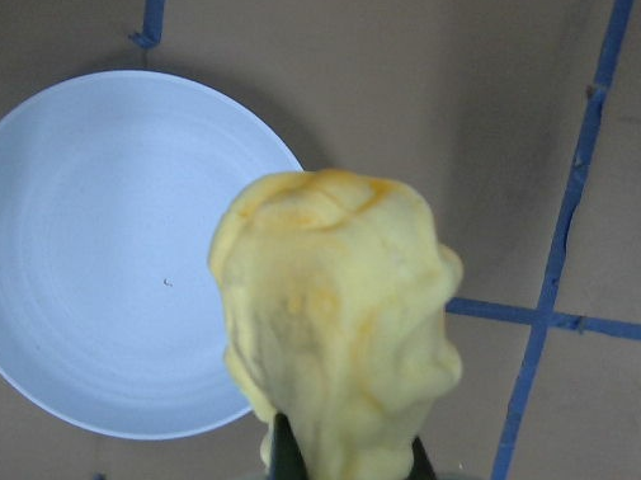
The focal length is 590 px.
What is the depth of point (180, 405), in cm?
34.1
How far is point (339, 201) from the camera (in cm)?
14.2
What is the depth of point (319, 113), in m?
0.32
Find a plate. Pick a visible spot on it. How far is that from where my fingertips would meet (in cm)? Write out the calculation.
Where the fingertips would meet: pixel (341, 448), depth ~ 16.0 cm
Plate: pixel (94, 197), depth ~ 32.6 cm
Ahead = object depth - fingertip depth = 32.6 - 16.0 = 16.6 cm
Right of the fingertips ~ -12.4 cm
Down from the fingertips ~ -7.9 cm
Straight-line distance = sqrt(ahead**2 + right**2 + down**2) = sqrt(16.6**2 + (-12.4)**2 + (-7.9)**2) = 22.2 cm
